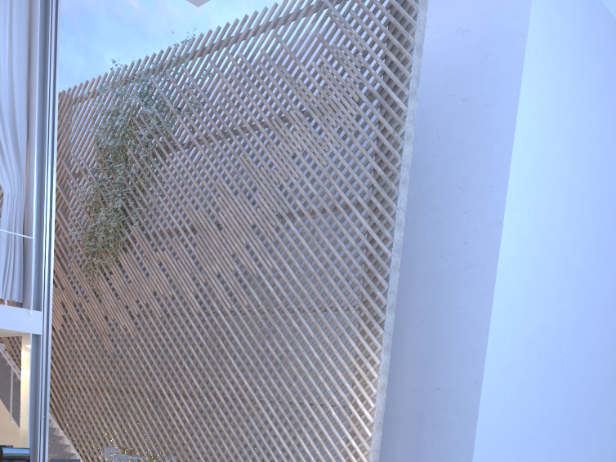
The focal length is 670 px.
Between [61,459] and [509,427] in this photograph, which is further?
[509,427]

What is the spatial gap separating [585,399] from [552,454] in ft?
2.74

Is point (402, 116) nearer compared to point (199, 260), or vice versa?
point (402, 116)

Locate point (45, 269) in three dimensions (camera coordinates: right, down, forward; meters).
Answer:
(-1.91, 0.25, 5.17)

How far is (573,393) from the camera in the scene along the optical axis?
6.92m

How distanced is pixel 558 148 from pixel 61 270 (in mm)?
5250

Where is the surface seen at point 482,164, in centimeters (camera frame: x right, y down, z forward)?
(143, -48, 630)

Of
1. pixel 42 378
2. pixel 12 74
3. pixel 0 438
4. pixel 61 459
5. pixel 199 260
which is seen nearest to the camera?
pixel 61 459

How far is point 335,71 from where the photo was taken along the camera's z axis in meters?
6.17

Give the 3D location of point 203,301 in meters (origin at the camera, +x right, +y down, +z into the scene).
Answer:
(-0.97, 0.61, 6.54)

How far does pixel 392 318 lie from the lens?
5470 millimetres

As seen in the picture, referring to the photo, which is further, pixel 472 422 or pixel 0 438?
pixel 0 438

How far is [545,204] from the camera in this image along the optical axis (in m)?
6.52

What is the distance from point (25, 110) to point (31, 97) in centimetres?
10

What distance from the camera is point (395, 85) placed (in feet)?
19.3

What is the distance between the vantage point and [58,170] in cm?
855

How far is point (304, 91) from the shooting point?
21.1 ft

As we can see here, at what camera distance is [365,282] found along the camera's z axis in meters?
5.55

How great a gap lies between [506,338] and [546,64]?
2.17 m

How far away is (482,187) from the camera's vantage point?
20.4 ft

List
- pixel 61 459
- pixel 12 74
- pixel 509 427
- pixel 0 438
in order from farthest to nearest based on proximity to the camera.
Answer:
pixel 0 438 > pixel 509 427 > pixel 12 74 > pixel 61 459

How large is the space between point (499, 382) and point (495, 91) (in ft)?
7.56

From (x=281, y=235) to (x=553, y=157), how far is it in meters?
2.45
